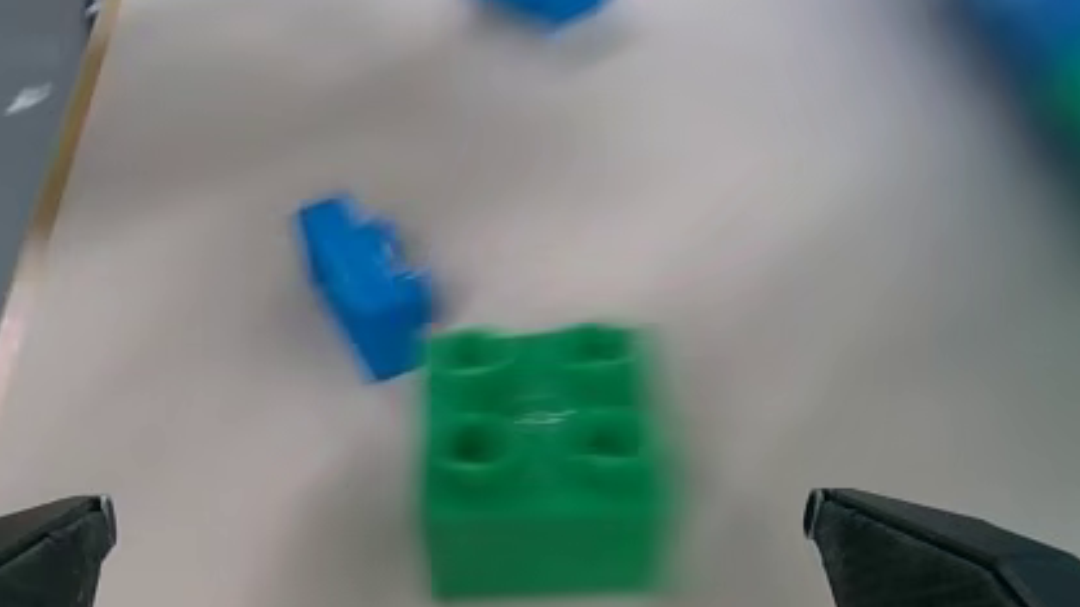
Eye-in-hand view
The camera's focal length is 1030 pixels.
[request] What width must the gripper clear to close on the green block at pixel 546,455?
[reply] About 3.1 cm across.
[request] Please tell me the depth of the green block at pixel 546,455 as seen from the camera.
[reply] Around 13.4 cm.
